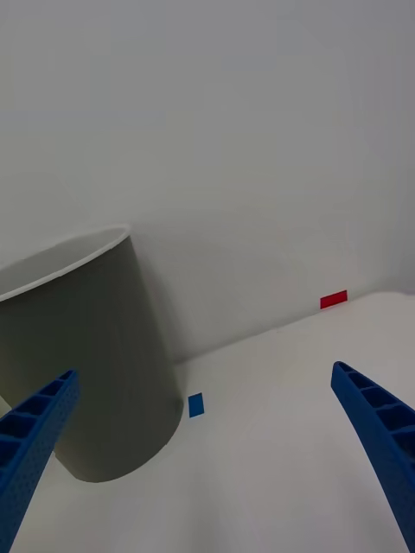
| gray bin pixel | x=81, y=364 |
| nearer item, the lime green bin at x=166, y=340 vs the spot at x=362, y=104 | can't see any lime green bin |
